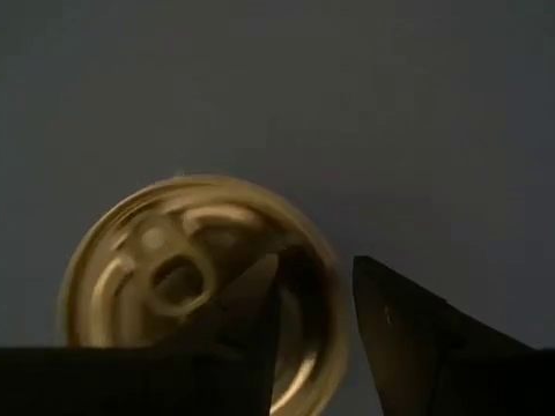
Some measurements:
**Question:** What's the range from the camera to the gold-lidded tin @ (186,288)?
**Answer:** Roughly 11.5 cm.

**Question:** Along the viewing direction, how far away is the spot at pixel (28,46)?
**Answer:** It's roughly 16.0 cm from the lens.

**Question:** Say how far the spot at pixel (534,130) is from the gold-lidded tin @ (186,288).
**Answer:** 14.1 cm or so.

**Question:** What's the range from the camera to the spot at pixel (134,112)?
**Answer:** That's 15.6 cm.

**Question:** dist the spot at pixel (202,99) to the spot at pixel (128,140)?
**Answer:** Approximately 3.5 cm.

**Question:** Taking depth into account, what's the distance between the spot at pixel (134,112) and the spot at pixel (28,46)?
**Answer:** The distance is about 5.5 cm.

